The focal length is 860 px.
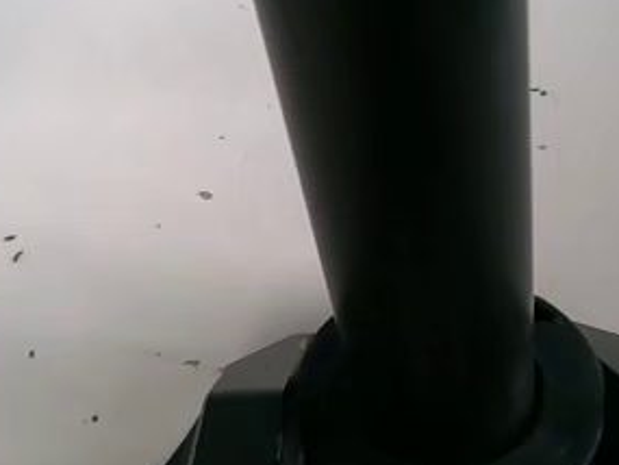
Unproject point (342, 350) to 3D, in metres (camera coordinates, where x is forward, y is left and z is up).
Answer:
(0.079, -0.003, -0.011)

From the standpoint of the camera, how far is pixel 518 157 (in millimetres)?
60

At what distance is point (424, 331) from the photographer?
64 millimetres

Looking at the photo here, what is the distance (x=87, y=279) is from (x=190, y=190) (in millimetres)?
21

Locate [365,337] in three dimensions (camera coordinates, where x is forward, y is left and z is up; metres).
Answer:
(0.067, -0.004, -0.008)

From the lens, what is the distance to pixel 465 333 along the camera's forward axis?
0.064m

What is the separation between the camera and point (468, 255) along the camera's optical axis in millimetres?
61

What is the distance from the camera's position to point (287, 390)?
0.245 feet

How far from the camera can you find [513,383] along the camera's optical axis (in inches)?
2.69

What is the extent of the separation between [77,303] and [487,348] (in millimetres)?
70

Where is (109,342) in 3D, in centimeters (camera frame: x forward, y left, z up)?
(11.3, 2.6, -1.4)

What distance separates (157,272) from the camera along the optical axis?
12.1 cm

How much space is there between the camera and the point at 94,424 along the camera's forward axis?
0.105m

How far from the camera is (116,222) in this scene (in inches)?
5.05

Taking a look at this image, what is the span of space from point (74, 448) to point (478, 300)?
60 mm
